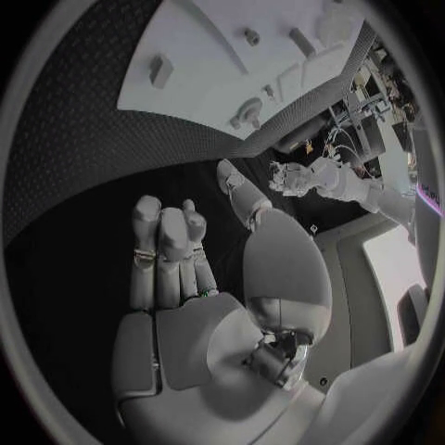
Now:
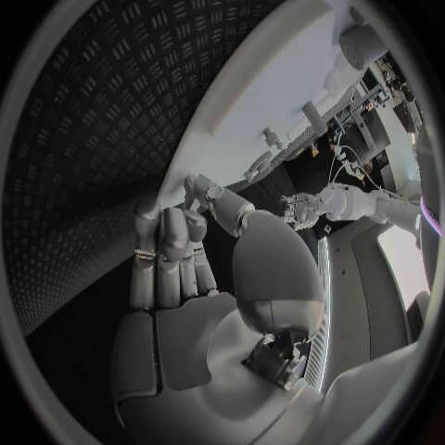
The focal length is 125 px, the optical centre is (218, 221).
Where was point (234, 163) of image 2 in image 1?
[217, 83]
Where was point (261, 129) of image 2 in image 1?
[243, 28]
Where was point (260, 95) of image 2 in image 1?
out of view
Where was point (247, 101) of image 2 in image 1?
out of view
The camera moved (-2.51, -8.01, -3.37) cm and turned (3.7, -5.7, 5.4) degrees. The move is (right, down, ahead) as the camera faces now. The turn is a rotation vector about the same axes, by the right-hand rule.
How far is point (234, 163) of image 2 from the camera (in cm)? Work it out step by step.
Same point in image 1: (217, 83)
Lens distortion: too large to triangulate
Depth ~ 18.3 cm
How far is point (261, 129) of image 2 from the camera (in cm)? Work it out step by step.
Same point in image 1: (243, 28)
Lens distortion: too large to triangulate
Depth ~ 10.5 cm
